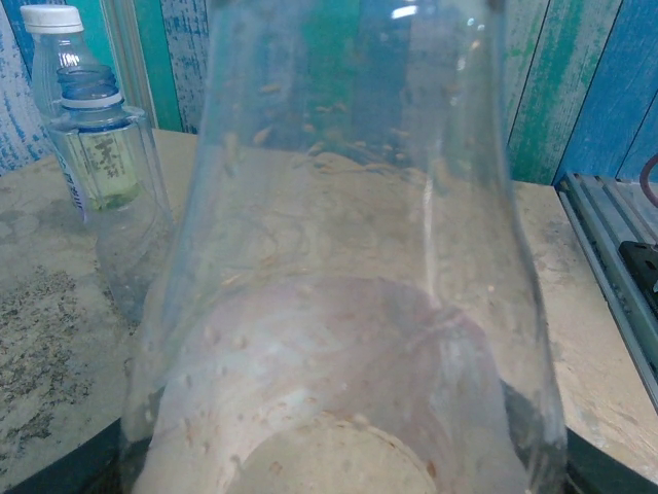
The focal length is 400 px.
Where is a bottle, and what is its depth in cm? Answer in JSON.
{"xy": [101, 136], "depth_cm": 22.7}
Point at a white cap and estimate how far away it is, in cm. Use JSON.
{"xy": [44, 20], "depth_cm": 30.9}
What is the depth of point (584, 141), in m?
0.578
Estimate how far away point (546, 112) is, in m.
0.569
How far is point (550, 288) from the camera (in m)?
0.373
